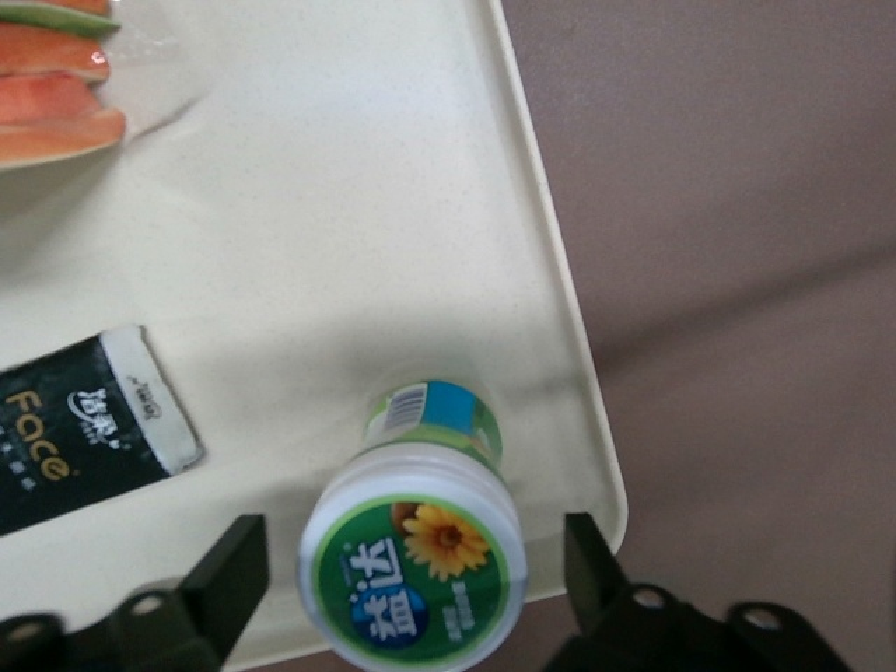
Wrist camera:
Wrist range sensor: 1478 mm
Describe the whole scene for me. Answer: A pale tray sits on a brownish surface, with a white-lidded container with a green label near its lower edge and a black and white Face packet to the left. Part of a clear package with orange and green pieces shows in the top left corner. Two black gripper fingers reach in from the bottom, on either side of the container.
Which side of the fingers is the cream tray seen at (350, 210) on, and how far over, in inches? Answer: Left 1.0 inches.
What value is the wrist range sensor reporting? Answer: The wrist range sensor reports 1478 mm.
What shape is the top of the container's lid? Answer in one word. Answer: Round
Per the end effector's camera, does it need to go up or down to point at the cream tray seen at (350, 210)? Answer: Up.
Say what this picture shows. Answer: The picture shows a robot gripper above a pale tray that holds a green-labelled container, a dark packet and part of a clear package with orange pieces.
Say whether the green gum seen at (413, 560) is less than 3 inches from the pincer tips. Answer: Yep.
